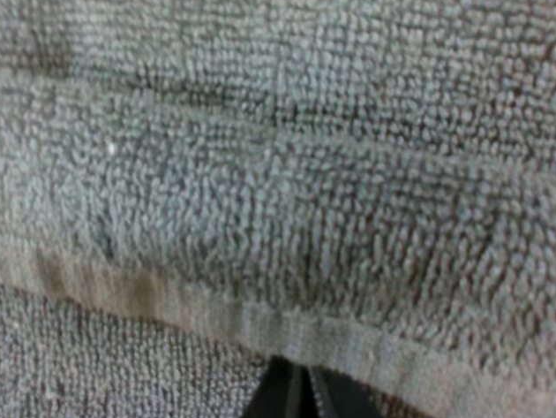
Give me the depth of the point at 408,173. The point at 408,173 lies at roughly 10.6 centimeters from the camera.
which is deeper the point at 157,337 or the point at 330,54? Checking the point at 157,337 against the point at 330,54, the farther from the camera turns out to be the point at 157,337.
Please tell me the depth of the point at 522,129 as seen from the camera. The z-distance from the camera to the point at 522,129 is 10.4 centimeters.
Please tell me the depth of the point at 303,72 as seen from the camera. By my estimate, the point at 303,72 is 11.2 centimeters from the camera.
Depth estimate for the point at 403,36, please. The camera is separated from the point at 403,36 by 10.6 centimeters.
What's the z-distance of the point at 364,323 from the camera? Relative to the camera, the point at 364,323 sits at a depth of 11.2 centimeters.
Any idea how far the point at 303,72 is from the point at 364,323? The vector from the point at 303,72 to the point at 364,323 has a length of 5.4 centimeters.
